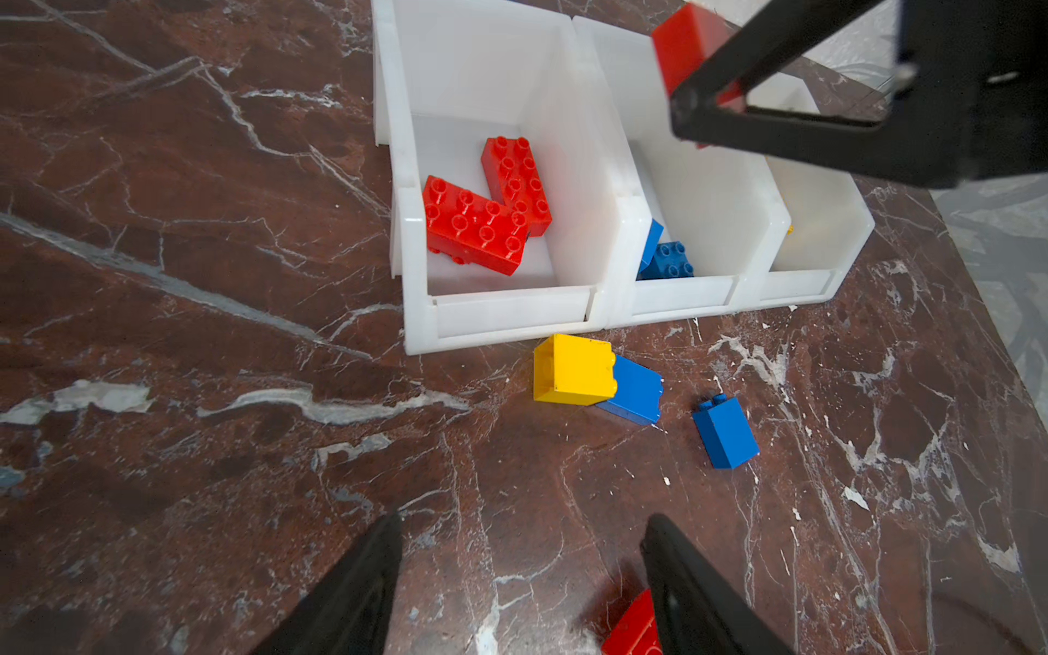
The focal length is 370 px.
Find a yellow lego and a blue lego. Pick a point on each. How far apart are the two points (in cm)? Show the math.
Yellow lego: pixel (573, 360), depth ≈ 21.2 cm
Blue lego: pixel (722, 424), depth ≈ 25.6 cm
Difference across the image ≈ 11.9 cm
Depth difference = 25.6 − 21.2 = 4.4 cm
Straight-line distance = √(difference across the image² + depth difference²) = √(11.9² + 4.4²) = 12.7 cm
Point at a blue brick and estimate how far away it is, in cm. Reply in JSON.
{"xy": [667, 267], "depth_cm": 27.3}
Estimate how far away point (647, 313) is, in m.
0.239
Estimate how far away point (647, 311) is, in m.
0.239
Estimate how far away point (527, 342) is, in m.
0.241
